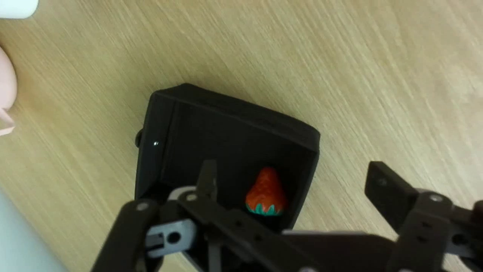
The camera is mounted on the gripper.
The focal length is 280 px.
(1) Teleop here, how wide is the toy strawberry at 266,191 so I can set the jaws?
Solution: 4.3 cm
